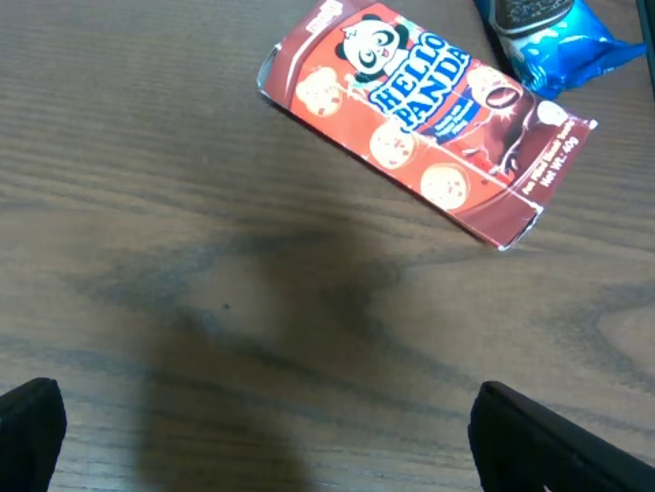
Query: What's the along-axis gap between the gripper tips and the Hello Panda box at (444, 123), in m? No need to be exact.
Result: Roughly 0.13 m.
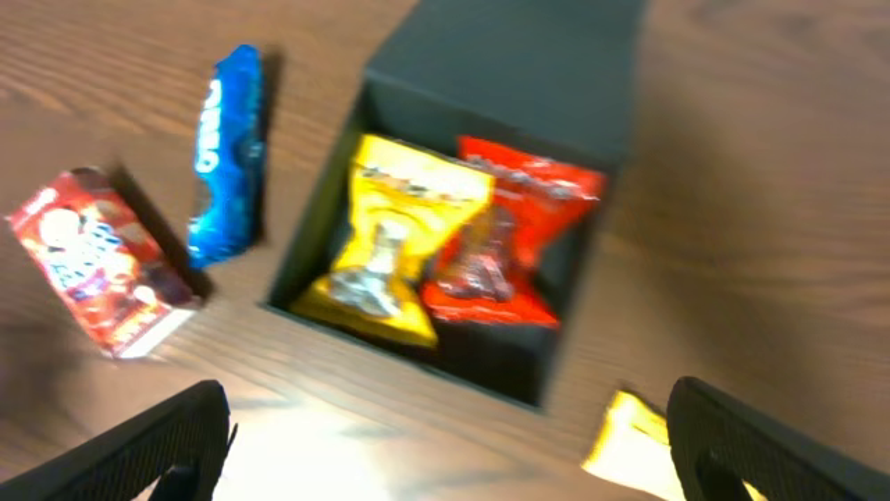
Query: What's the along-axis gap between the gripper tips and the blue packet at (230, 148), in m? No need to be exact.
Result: Roughly 0.28 m.
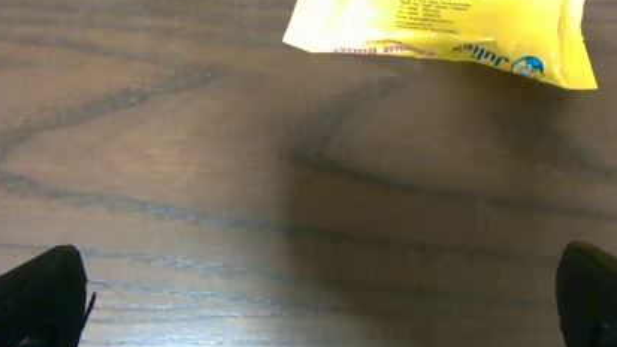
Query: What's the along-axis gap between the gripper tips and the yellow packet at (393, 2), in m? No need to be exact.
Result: Roughly 0.13 m.
